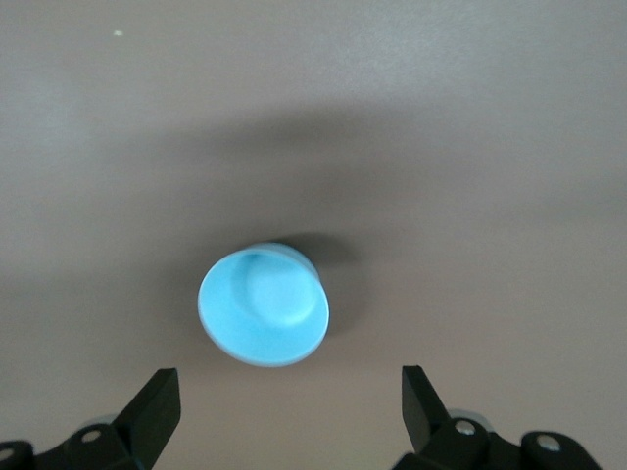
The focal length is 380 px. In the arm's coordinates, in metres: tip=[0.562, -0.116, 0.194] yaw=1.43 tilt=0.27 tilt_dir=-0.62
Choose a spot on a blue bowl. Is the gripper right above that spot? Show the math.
Blue bowl: pixel (264, 305)
Going straight down, the gripper lands at: (330, 222)
Offset right in the image ~ -0.069 m
Offset up in the image ~ -0.093 m
Image right, in the arm's axes = (cos(yaw), sin(yaw)) = (cos(1.43), sin(1.43)) = (0.140, 0.990)
Image up, in the arm's axes = (-sin(yaw), cos(yaw)) = (-0.990, 0.140)
Move = offset right * image right + offset up * image up = -0.069 * (0.140, 0.990) + (-0.093) * (-0.990, 0.140) = (0.082, -0.081) m
New position = tip + move = (0.562, -0.116) + (0.082, -0.081) = (0.644, -0.197) m
Length of the move = sqrt(0.082**2 + (-0.081)**2) = 0.115 m
Lined up (within 0.02 m)? 0.115 >= 0.02, so no
